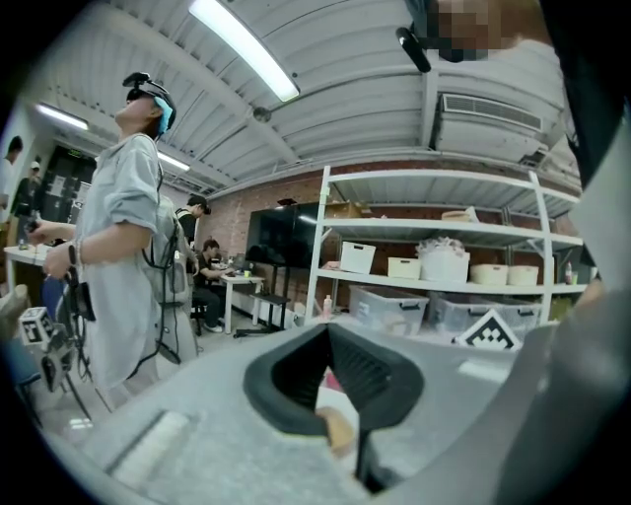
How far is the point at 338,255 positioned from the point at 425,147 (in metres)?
1.740

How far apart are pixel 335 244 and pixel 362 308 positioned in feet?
2.876

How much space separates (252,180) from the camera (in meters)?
2.535

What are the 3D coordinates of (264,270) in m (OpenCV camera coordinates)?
(-0.868, 0.285, 2.139)

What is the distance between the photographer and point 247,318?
6.906ft

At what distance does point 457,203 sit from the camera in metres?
1.218

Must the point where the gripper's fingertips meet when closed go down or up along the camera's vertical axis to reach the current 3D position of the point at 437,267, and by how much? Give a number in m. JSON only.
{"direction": "down", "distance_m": 0.058}

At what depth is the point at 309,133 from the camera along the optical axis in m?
1.786

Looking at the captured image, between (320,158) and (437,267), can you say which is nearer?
(437,267)

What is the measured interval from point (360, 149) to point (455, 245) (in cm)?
191.2

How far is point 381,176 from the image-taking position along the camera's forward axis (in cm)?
107.4

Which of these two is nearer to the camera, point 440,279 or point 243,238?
point 440,279

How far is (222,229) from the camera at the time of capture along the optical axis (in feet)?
9.472

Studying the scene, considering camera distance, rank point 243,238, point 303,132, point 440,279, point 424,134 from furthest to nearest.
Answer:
point 243,238 → point 303,132 → point 424,134 → point 440,279

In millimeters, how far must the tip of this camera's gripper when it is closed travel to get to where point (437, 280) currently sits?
1099

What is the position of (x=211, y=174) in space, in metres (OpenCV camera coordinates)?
(-2.458, -1.719, 2.635)

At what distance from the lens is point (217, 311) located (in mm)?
1483

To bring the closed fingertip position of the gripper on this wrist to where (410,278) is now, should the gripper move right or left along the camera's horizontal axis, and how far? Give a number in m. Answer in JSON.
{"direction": "right", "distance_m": 0.617}

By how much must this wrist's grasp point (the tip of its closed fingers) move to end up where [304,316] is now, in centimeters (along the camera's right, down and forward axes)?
(-23.4, 72.8, 160.9)

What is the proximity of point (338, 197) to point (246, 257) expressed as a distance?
1.395 m

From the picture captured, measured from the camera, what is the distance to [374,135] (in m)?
1.661

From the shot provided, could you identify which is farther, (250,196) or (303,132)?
(250,196)

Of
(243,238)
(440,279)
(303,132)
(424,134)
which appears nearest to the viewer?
(440,279)

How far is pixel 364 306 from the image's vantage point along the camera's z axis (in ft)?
3.639

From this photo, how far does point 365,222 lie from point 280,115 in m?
1.799

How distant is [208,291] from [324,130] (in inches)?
100.03

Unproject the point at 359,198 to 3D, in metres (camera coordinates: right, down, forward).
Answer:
(0.405, -0.589, 1.580)
